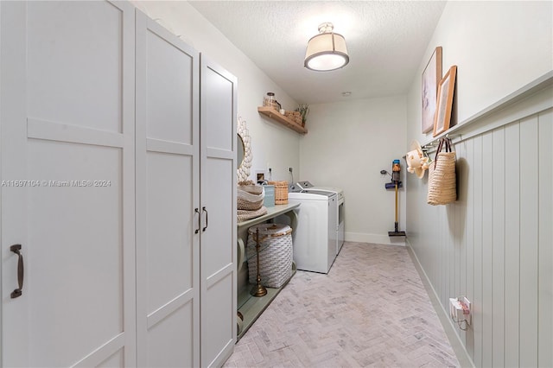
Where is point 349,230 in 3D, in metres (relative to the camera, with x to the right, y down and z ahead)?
(1.25, 0.79, 4.51)

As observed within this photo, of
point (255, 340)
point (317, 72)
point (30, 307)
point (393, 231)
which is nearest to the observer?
point (30, 307)

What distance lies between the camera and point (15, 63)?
68 cm

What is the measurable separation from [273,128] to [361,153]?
1.73 m

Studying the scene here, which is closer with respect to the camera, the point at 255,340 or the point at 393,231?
the point at 255,340

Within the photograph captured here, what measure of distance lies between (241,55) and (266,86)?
25.6 inches

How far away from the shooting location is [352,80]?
3.46m

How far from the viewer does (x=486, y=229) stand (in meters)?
1.21

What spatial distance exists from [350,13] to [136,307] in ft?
7.67

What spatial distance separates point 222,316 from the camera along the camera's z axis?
5.19 feet

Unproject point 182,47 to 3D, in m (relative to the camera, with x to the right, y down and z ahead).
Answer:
(-0.45, -0.66, 1.27)

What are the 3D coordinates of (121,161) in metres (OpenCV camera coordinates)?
(-0.58, -0.08, 0.98)

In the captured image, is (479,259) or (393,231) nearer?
(479,259)

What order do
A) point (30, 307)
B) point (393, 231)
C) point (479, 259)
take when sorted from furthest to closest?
point (393, 231), point (479, 259), point (30, 307)

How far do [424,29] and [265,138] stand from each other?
6.23 ft

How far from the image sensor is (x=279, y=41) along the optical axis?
2459 millimetres

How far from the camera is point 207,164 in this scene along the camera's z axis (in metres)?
1.44

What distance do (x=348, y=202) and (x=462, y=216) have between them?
9.86 feet

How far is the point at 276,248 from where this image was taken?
266cm

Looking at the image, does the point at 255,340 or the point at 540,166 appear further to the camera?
the point at 255,340

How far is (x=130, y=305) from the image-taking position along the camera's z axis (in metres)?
1.01

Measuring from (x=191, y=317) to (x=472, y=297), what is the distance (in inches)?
57.5

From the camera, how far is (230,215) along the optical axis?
65.2 inches
